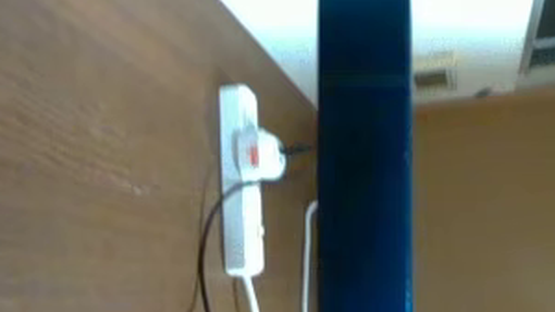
**Question:** What's the additional depth of point (539, 307) compared with point (0, 248)?
**Answer:** Point (539, 307) is farther by 22.1 in.

**Question:** Check if point (491, 133) is closer to camera than point (10, 255). Return a boolean.
**Answer:** false

**Question:** From this vantage point, how far off is point (444, 198)?
**Answer:** It's about 40.4 in away.

